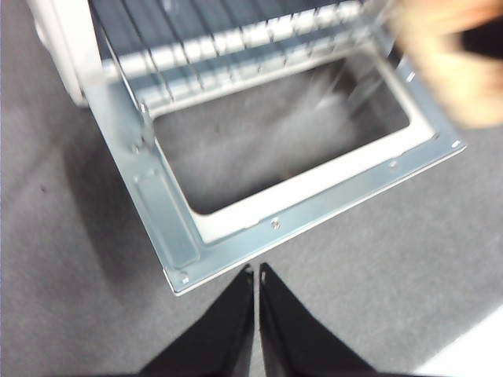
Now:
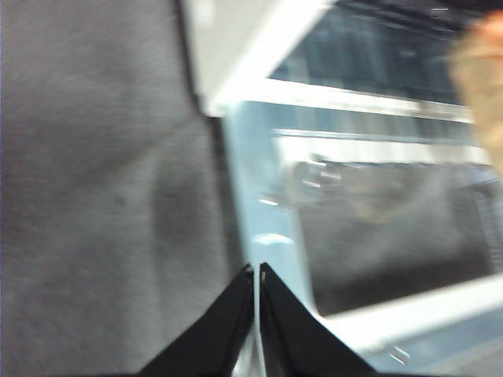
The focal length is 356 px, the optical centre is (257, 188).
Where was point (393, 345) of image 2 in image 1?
[268, 217]
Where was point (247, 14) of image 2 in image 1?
[43, 30]
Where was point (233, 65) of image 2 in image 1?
[61, 66]
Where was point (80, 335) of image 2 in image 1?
[43, 281]
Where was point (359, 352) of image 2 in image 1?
[237, 229]
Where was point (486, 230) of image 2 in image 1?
[380, 110]
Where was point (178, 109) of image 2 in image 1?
[68, 111]
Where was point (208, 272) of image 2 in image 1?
[126, 217]
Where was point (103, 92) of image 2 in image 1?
[7, 120]
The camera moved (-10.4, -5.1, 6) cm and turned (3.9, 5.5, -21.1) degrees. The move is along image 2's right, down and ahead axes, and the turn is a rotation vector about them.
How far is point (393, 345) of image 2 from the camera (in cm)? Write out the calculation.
In image 1: (268, 217)
Lens distortion: small
Without the rotation = (268, 217) rotated by (-3.9, -5.5, 21.1) degrees = (219, 237)
Shift in x = 219 − 393 = -174 px
Pixels from centre = 219 − 257 = -38 px
Depth = (focal length × move right − pixels from centre × move ahead) / shift = (356 × (-10.4) − (-38) × 6) / (-174) = (-3702.4 − (-228)) / (-174) = -3474.4 / (-174) = 20.0 cm
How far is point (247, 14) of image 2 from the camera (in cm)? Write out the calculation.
In image 1: (43, 30)
Lens distortion: small
Without the rotation = (43, 30) rotated by (-3.9, -5.5, 21.1) degrees = (73, -23)
Shift in x = 73 − 247 = -174 px
Pixels from centre = 73 − 257 = -184 px
Depth = (focal length × move right − pixels from centre × move ahead) / shift = (356 × (-10.4) − (-184) × 6) / (-174) = (-3702.4 − (-1104)) / (-174) = -2598.4 / (-174) = 14.9 cm
